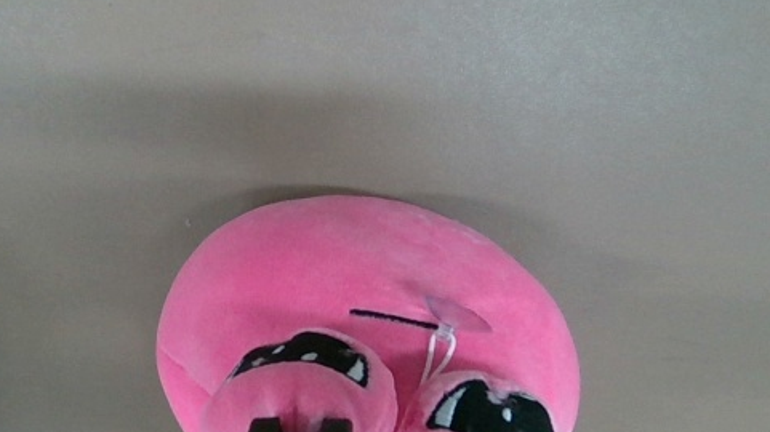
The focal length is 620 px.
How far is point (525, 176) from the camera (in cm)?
32.1
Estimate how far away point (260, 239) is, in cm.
26.3
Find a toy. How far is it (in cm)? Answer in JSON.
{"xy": [370, 312], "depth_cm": 23.2}
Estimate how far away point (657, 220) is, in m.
0.32
